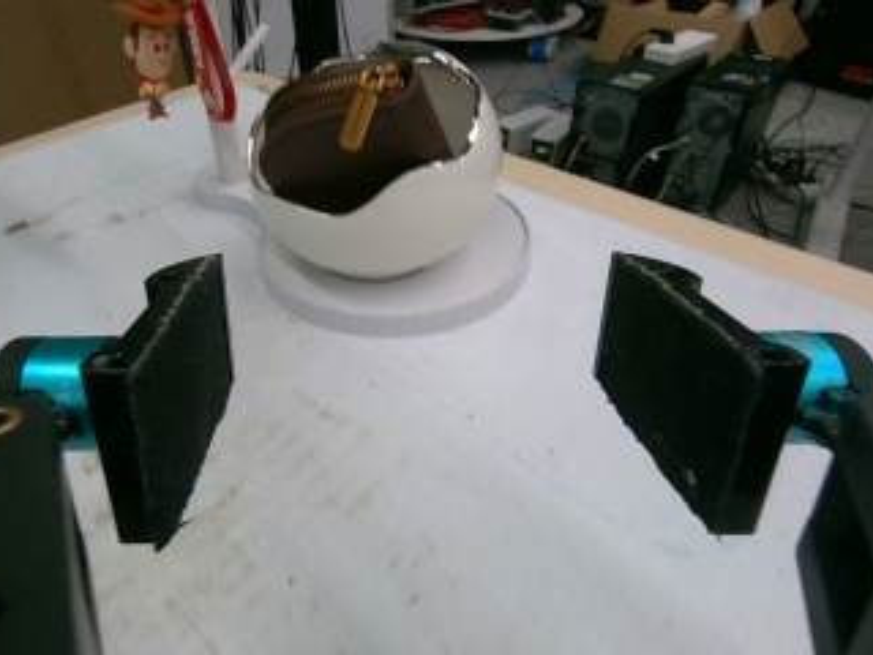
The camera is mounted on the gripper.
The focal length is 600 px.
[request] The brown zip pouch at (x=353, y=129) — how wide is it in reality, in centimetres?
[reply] around 5.7 centimetres
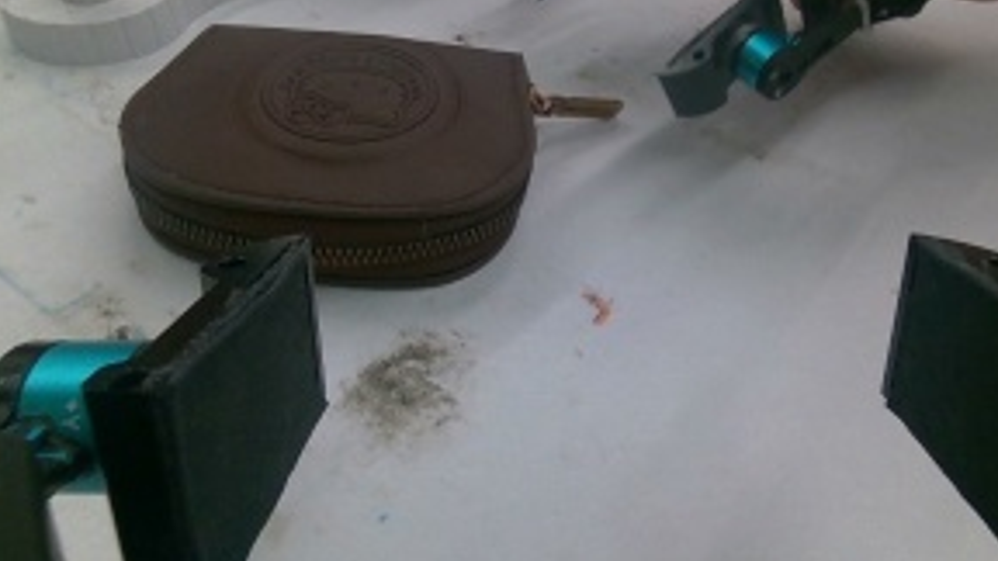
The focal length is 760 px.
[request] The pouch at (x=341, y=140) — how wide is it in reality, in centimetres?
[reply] around 10.3 centimetres
